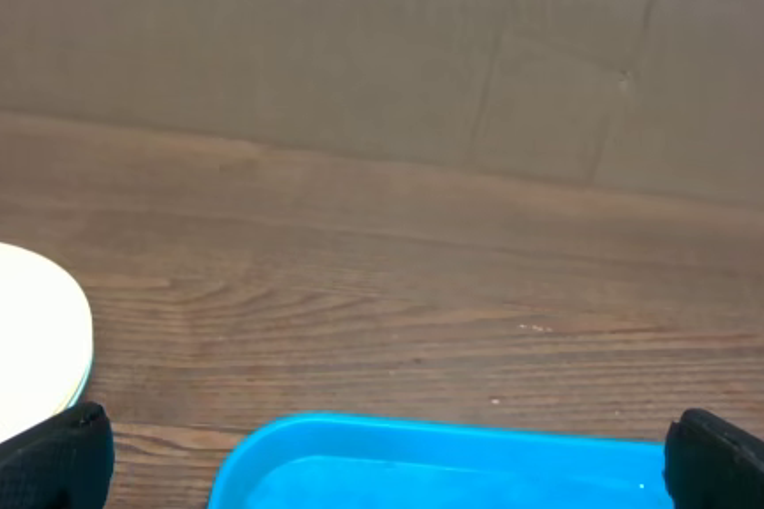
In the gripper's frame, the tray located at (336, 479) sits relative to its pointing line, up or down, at 6 inches down.
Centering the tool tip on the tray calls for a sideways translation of 1 inch to the left.
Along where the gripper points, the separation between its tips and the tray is 5 inches.
